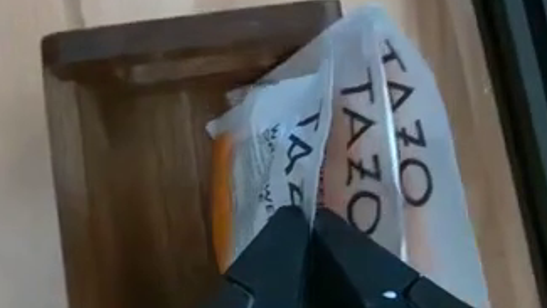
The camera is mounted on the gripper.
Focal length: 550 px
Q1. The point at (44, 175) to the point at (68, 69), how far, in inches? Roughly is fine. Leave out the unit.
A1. 2

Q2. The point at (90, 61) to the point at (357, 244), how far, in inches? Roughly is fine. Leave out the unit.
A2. 3

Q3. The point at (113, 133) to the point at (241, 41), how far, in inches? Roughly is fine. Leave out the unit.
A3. 3

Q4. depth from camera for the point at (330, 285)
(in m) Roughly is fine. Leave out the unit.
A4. 0.09

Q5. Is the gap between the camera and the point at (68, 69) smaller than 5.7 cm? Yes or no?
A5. no

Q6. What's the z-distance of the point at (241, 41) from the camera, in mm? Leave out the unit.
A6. 135

